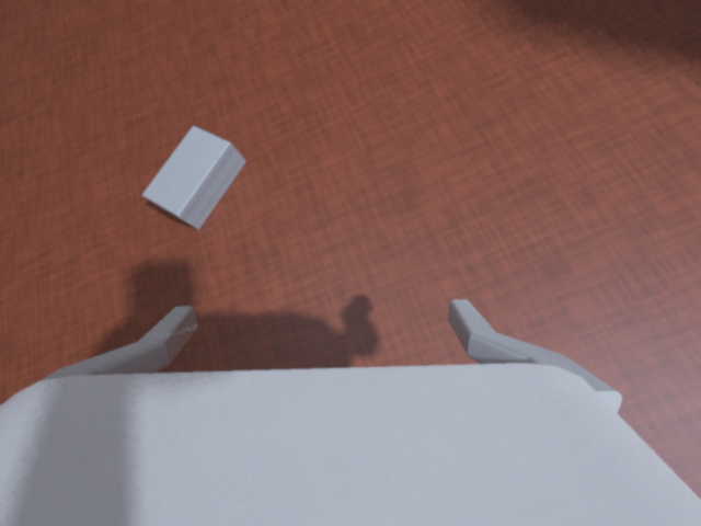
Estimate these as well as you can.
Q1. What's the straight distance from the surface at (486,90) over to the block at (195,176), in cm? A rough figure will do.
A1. 22 cm

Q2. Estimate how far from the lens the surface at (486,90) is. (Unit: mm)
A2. 244 mm

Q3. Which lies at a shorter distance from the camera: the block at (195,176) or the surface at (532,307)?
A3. the surface at (532,307)

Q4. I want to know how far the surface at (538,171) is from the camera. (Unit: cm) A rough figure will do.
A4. 22 cm

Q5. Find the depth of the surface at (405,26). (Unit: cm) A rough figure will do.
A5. 28 cm

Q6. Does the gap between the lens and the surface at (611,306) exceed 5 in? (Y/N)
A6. Y

